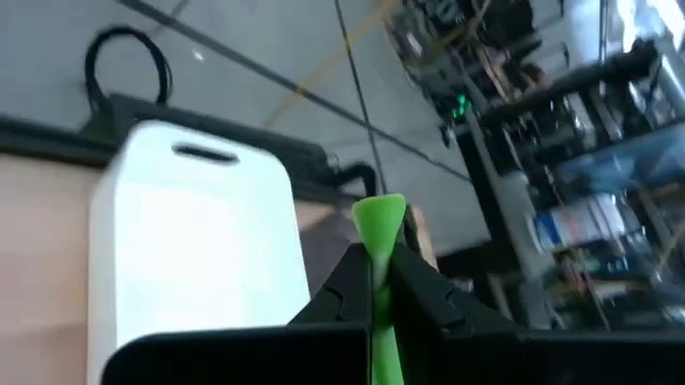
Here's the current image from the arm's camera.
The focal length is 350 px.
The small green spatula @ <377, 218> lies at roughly 9.5 centimetres from the camera.
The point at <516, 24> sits 364.2 centimetres from the camera.
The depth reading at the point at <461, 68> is 394.0 centimetres.
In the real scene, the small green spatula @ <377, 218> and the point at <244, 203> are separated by 26.4 centimetres, point to point.
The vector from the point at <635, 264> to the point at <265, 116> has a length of 162.9 centimetres.
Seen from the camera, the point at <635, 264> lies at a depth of 87.9 centimetres.
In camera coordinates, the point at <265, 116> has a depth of 184.4 centimetres.
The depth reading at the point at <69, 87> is 107.3 centimetres.
